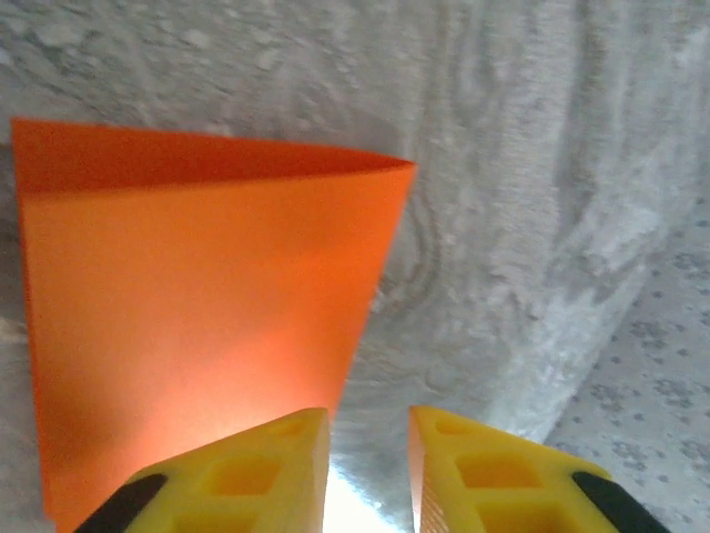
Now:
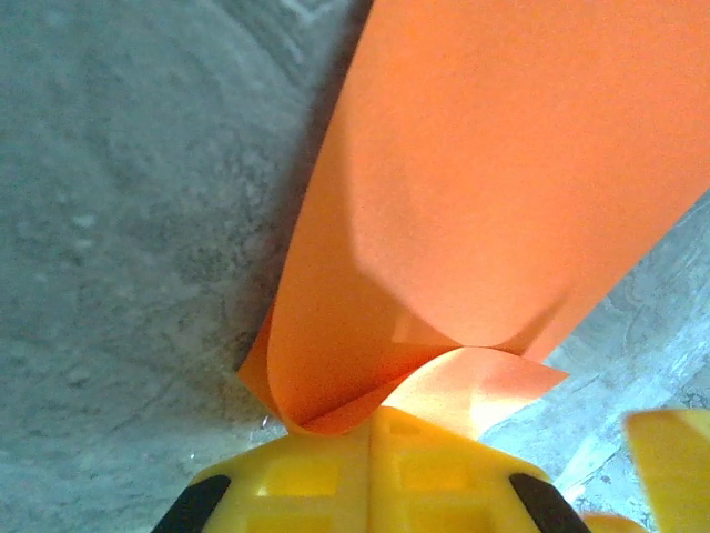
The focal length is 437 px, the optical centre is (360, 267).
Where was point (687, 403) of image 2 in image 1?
[593, 395]
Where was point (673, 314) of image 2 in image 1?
[483, 356]
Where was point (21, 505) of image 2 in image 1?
out of view
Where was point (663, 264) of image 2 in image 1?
[420, 343]
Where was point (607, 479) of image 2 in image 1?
hidden
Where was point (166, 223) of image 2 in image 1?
out of view
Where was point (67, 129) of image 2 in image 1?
out of view
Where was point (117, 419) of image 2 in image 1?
out of view
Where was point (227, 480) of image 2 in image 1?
on the gripper
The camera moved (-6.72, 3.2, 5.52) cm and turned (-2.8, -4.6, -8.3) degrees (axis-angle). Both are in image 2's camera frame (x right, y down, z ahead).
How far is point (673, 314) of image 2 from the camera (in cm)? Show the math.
Match in image 1: (483, 356)
Lens distortion: small
Corrected for the turn = (483, 356) rotated by (2.8, 4.6, 8.3) degrees = (507, 356)
Disparity in x = 507 - 673 = -166 px
Pixels from centre = 507 - 360 = 147 px
Depth = (focal length * move right - pixels from centre * move ahead) / disparity = (437 * (-6.72) - 147 * 5.52) / (-166) = (-2936.64 - 811.44) / (-166) = -3748.08 / (-166) = 22.6 cm
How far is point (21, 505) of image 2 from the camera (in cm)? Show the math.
Match in image 1: out of view, so can't triangulate
Depth: about 5.4 cm
